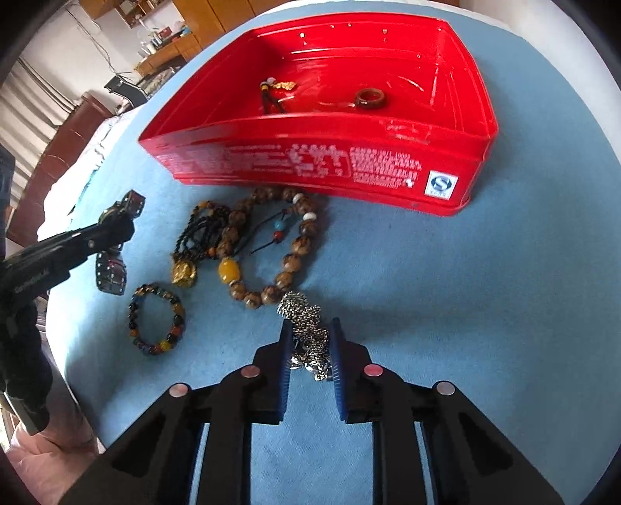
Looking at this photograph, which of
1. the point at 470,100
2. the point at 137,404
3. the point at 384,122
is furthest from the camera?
the point at 137,404

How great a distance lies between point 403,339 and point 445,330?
0.025 m

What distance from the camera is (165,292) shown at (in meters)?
0.156

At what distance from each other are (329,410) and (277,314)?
0.205 feet

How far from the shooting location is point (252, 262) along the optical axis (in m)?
0.151

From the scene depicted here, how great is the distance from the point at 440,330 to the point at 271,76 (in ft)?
1.068

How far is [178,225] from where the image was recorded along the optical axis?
180mm

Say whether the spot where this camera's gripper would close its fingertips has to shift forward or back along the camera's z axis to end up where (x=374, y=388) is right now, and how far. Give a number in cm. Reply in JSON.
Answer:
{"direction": "back", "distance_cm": 6.0}

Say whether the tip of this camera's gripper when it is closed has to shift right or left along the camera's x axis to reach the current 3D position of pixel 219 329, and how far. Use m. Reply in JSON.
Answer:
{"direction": "left", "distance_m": 0.060}

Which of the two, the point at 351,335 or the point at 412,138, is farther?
the point at 351,335

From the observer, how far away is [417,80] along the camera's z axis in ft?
0.577

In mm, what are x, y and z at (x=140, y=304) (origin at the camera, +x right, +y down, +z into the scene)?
(-147, 34, 165)

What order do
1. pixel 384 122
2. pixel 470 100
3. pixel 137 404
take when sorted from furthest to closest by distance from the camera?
pixel 137 404 → pixel 470 100 → pixel 384 122

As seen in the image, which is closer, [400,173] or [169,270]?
[400,173]

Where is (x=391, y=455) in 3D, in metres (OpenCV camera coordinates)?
(0.019, 0.046, 0.041)

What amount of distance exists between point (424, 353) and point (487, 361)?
1.62 inches

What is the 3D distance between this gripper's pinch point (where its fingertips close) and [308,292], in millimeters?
22

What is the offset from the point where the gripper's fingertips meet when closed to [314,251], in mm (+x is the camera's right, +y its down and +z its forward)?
(1, -45, 14)

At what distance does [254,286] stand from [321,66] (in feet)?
0.892

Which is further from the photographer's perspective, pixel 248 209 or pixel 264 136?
pixel 248 209

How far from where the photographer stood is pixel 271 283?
143mm

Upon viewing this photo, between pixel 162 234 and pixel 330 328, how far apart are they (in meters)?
0.171

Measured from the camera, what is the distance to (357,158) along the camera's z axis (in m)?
0.111

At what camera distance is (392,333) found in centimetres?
11.8

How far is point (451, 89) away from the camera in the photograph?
0.156 m

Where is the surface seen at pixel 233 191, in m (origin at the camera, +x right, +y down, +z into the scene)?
(-0.061, -0.058, 0.176)

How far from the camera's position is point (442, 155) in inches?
3.43
